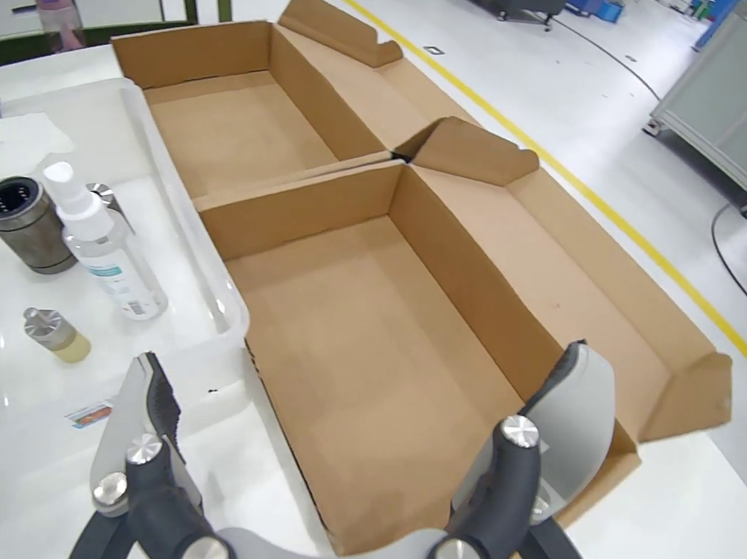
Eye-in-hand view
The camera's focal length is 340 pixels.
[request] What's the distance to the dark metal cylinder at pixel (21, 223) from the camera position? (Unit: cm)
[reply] 25.9 centimetres
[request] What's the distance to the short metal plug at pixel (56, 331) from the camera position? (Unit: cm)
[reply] 24.5 centimetres
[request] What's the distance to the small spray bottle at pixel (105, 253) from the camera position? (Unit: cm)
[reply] 22.5 centimetres
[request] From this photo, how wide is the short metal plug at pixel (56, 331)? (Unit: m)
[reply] 0.026 metres
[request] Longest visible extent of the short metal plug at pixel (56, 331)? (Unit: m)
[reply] 0.055 metres
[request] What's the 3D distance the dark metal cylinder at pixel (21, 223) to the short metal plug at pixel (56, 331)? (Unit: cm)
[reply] 9.9 centimetres
